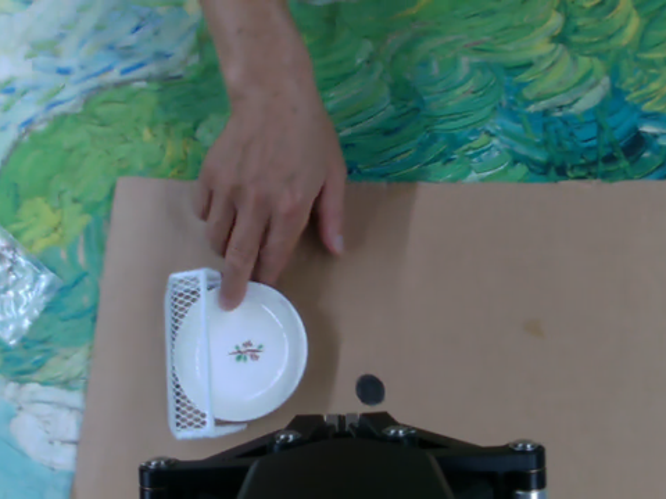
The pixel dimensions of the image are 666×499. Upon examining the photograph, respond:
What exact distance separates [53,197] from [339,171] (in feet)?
0.915

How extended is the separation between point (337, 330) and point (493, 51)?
0.803 feet

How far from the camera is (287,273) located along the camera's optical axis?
0.487 metres

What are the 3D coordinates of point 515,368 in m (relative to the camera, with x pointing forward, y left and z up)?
(0.429, -0.126, -0.082)

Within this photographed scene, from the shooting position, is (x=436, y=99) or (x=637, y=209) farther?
(x=436, y=99)

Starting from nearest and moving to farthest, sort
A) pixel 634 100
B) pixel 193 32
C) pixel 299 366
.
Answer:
1. pixel 299 366
2. pixel 634 100
3. pixel 193 32

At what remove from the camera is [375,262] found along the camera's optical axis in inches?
18.54

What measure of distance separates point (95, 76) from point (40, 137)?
0.074 m

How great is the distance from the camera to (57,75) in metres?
0.587

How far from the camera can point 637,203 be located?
43.1cm

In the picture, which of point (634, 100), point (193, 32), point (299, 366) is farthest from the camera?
point (193, 32)

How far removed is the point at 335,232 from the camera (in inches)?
17.83

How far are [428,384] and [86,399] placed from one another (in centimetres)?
27.8

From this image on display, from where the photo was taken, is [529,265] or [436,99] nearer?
[529,265]

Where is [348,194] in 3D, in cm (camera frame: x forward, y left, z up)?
(48.8, -1.2, 4.3)

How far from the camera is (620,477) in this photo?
39.9cm

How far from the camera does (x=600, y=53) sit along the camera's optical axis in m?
0.461

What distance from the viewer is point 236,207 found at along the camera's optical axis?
420 mm

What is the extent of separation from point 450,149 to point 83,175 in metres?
0.318

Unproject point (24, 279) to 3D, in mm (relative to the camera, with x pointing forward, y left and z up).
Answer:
(552, 267, -26)

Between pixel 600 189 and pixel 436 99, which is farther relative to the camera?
pixel 436 99

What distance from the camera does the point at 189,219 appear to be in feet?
1.703

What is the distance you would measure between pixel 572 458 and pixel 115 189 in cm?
41.5
